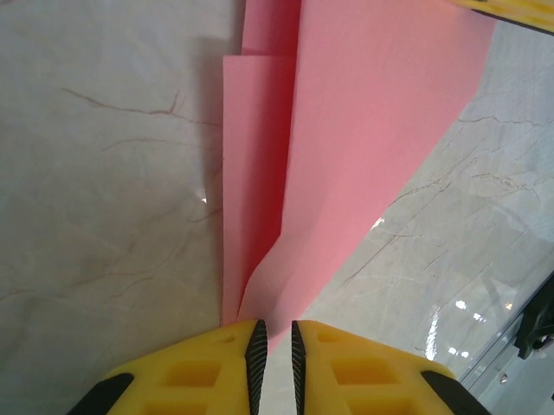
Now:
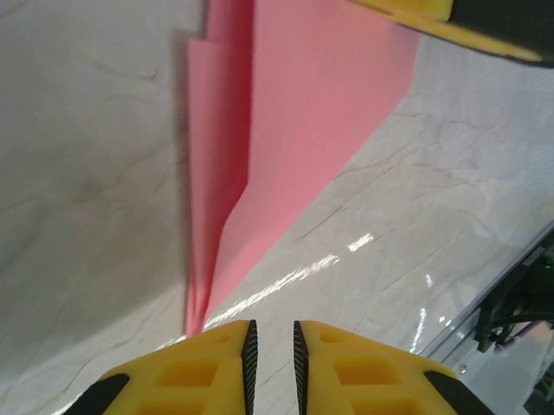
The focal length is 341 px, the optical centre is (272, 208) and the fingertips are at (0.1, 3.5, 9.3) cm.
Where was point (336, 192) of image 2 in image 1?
[390, 221]
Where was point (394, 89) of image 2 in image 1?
[460, 91]
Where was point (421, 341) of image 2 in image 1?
[465, 359]
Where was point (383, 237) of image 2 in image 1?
[435, 261]
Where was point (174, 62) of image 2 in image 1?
[200, 85]
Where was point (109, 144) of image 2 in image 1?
[115, 207]
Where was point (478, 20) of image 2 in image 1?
out of view
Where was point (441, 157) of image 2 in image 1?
[502, 164]
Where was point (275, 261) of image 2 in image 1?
[322, 308]
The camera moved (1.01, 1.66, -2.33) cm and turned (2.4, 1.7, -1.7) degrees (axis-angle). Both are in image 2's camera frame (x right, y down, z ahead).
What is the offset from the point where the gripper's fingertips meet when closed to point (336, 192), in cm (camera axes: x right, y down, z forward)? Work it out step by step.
Match in image 1: (390, 221)
Lens distortion: small
Without the rotation = (390, 221) rotated by (-2.4, -1.7, 1.7) degrees = (378, 238)
Parallax in y = 238 - 192 = 46 px
Pixels from centre = 238 - 208 = 30 px
Depth = (focal length * move down - pixels from centre * move ahead) / parallax = (341 * 1.66 - 30 * (-2.33)) / 46 = (566.06 - (-69.9)) / 46 = 635.96 / 46 = 13.8 cm
Right of the camera = (x - centre x) * depth / focal length = (336 - 272) * 13.8 / 341 = 2.6 cm
Down from the camera = (y - centre y) * depth / focal length = (192 - 208) * 13.8 / 341 = -0.6 cm
From the fingertips = (right, down, depth) - fingertips = (2.6, -0.6, 13.8) - (0.1, 3.5, 9.3) = (2.5, -4.1, 4.5) cm
If I closed now, would that point be between the fingertips? no
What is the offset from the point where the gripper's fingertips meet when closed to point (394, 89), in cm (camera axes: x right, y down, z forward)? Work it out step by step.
Match in image 1: (460, 91)
Lens distortion: small
Without the rotation = (460, 91) rotated by (-2.4, -1.7, 1.7) degrees = (448, 114)
Parallax in x = 448 - 394 = 54 px
Pixels from centre = 448 - 272 = 176 px
Depth = (focal length * move right - pixels from centre * move ahead) / parallax = (341 * 1.01 - 176 * (-2.33)) / 54 = (344.41 - (-410.08)) / 54 = 754.49 / 54 = 14.0 cm
Right of the camera = (x - centre x) * depth / focal length = (394 - 272) * 14.0 / 341 = 5.0 cm
Down from the camera = (y - centre y) * depth / focal length = (89 - 208) * 14.0 / 341 = -4.9 cm
From the fingertips = (right, down, depth) - fingertips = (5.0, -4.9, 14.0) - (0.1, 3.5, 9.3) = (4.9, -8.4, 4.7) cm
If I closed now, would that point be between the fingertips? no
